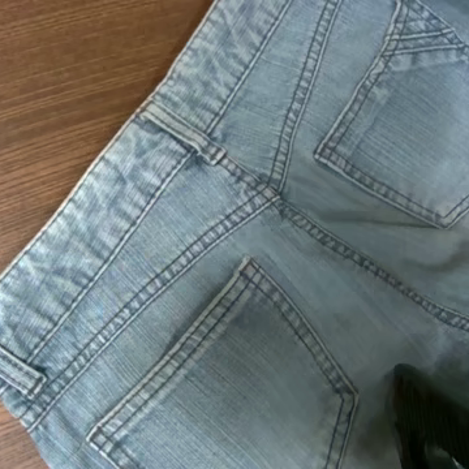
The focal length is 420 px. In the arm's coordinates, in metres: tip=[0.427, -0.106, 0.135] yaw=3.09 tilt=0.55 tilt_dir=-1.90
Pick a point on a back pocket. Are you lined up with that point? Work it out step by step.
Back pocket: at (242, 403)
Where the gripper would land: (141, 312)
Gap right in the image ~ 0.060 m
Gap up in the image ~ -0.053 m
Image right, in the arm's axes = (cos(yaw), sin(yaw)) = (cos(3.09), sin(3.09)) = (-0.999, 0.052)
Image up, in the arm's axes = (-sin(yaw), cos(yaw)) = (-0.052, -0.999)
Move = gap right * image right + gap up * image up = 0.060 * (-0.999, 0.052) + (-0.053) * (-0.052, -0.999) = (-0.057, 0.056) m
Target = tip + move = (0.427, -0.106) + (-0.057, 0.056) = (0.370, -0.050) m
Distance to move = sqrt((-0.057)**2 + 0.056**2) = 0.080 m
Lined up (within 0.02 m)? 0.080 >= 0.02, so no
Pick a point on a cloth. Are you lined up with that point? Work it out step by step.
Cloth: at (306, 236)
Where the gripper would land: (141, 312)
Gap right in the image ~ 0.100 m
Gap up in the image ~ 0.045 m
Image right, in the arm's axes = (cos(yaw), sin(yaw)) = (cos(3.09), sin(3.09)) = (-0.999, 0.052)
Image up, in the arm's axes = (-sin(yaw), cos(yaw)) = (-0.052, -0.999)
Move = gap right * image right + gap up * image up = 0.100 * (-0.999, 0.052) + 0.045 * (-0.052, -0.999) = (-0.102, -0.040) m
Target = tip + move = (0.427, -0.106) + (-0.102, -0.040) = (0.325, -0.146) m
Distance to move = sqrt((-0.102)**2 + (-0.040)**2) = 0.110 m
Lined up (within 0.02 m)? 0.110 >= 0.02, so no
